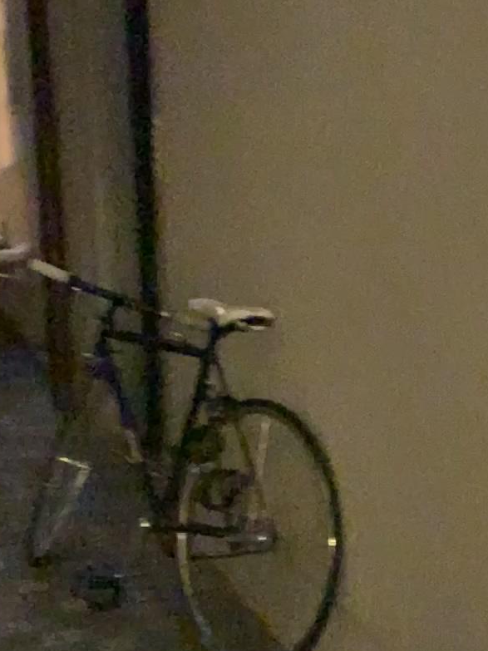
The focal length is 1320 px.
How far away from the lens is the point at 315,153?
279 centimetres

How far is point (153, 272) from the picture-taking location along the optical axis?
4.33 m

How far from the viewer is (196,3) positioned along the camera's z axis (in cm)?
362

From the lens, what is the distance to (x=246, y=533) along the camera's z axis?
3.14m

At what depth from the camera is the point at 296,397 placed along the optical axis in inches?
117

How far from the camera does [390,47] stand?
7.92 feet

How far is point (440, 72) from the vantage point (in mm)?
2234

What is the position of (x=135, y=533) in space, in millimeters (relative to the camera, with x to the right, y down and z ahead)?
(-326, 619, 3894)

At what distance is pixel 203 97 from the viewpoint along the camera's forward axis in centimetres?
359

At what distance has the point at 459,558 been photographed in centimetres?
219

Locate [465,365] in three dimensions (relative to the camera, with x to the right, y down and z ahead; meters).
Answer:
(0.36, 0.07, 2.14)
